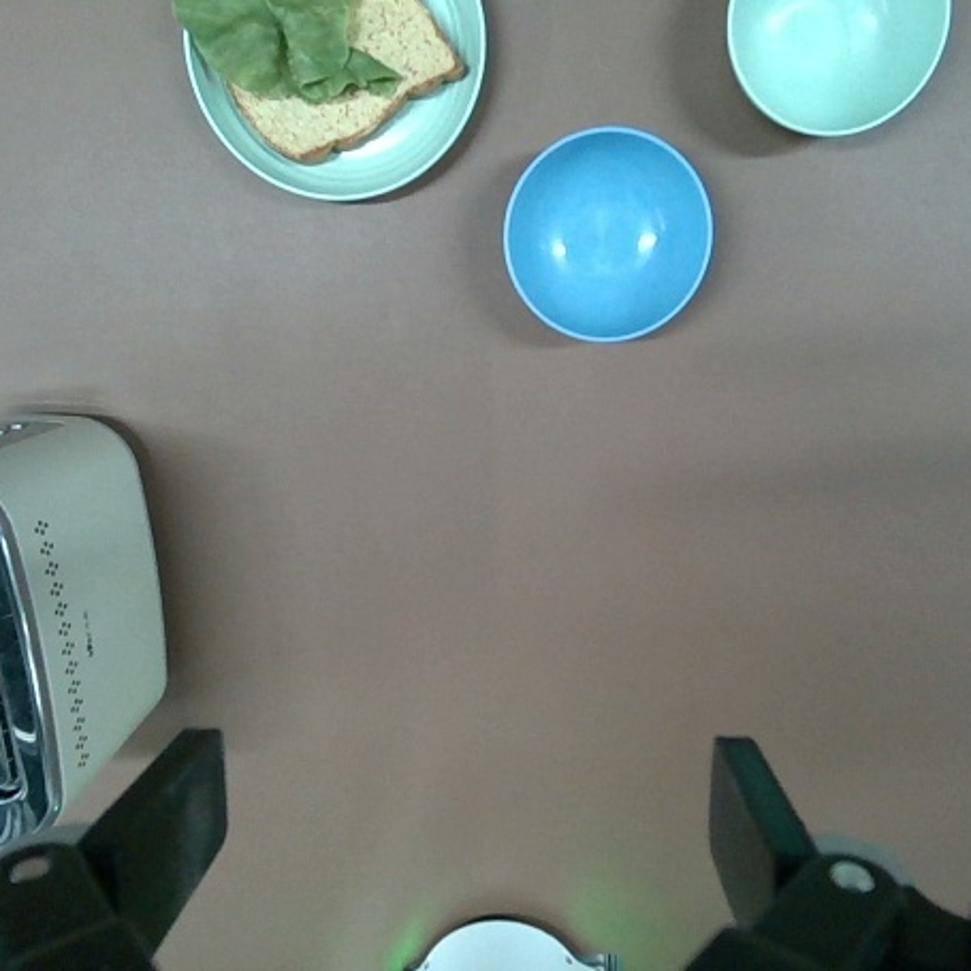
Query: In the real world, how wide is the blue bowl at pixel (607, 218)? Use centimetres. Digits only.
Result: 13.4
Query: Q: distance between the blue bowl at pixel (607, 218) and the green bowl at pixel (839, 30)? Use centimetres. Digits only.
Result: 19.2
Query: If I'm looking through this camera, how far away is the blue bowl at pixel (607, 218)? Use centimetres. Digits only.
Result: 58.0
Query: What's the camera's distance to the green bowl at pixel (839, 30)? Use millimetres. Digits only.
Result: 542
